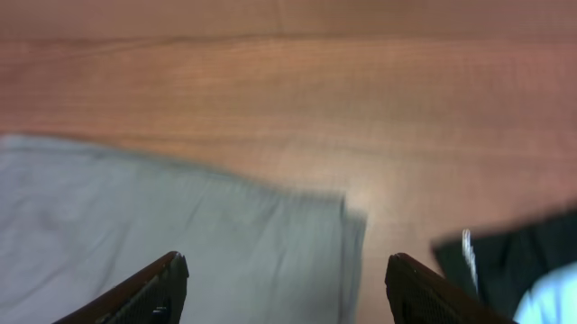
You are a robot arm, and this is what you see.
**Question:** what is distance of the spot at 559,173 to the camera
Use mm.
**Answer:** 314 millimetres

**Question:** Of the shorts seen at 181,235 and the black garment seen at 514,262, which lies nearer to the camera?
**Answer:** The black garment

**Question:** I'd like to know the distance between the black garment seen at 514,262 and the shorts seen at 181,235. Use mm.
**Answer:** 356 millimetres

**Question:** So how far away from us is the spot at 555,106 in this picture? Use mm.
**Answer:** 336 millimetres

**Question:** Which has more distance from the camera: the spot at 115,48 or the spot at 229,310?
**Answer:** The spot at 115,48

